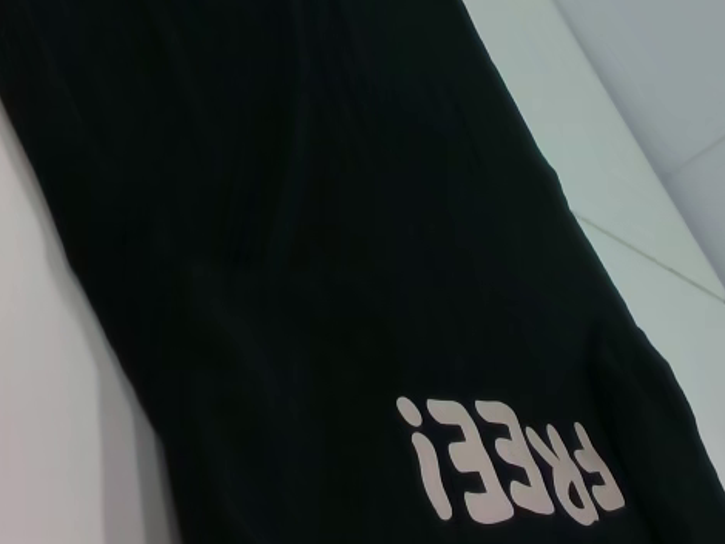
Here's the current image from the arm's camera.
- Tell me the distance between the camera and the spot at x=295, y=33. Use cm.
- approx. 49.1 cm
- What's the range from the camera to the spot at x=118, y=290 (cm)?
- approx. 28.2 cm
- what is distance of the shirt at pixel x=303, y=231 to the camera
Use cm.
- approx. 38.5 cm
